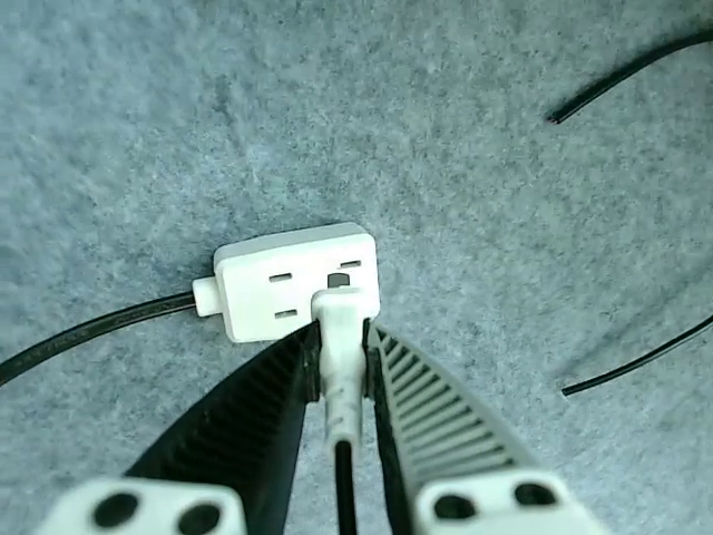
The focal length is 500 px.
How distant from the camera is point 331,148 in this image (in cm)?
16.2

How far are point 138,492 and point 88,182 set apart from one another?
100 millimetres

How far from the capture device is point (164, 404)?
173 millimetres

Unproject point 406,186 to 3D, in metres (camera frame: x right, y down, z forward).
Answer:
(0.017, -0.028, 0.174)

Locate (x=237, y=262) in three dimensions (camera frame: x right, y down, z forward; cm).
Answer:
(-3.5, -0.2, 14.9)

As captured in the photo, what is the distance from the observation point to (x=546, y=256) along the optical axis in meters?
0.203

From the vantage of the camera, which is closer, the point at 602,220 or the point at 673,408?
the point at 602,220

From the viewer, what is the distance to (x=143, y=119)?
142 mm

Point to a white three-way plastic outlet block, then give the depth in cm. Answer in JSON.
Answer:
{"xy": [280, 280], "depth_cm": 15.3}

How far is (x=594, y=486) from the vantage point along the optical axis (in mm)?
262

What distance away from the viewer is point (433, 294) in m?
0.192

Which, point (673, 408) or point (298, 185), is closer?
point (298, 185)

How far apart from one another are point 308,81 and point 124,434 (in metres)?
0.132

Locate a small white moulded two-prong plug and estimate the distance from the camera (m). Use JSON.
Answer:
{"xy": [338, 318], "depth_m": 0.134}

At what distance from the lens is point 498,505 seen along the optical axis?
7.3 cm

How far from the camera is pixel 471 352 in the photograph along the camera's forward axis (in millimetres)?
207

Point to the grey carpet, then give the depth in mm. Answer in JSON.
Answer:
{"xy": [502, 167], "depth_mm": 183}

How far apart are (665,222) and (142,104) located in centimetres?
20.8

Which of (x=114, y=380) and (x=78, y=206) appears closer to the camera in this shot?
(x=78, y=206)

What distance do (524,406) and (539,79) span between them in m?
0.137
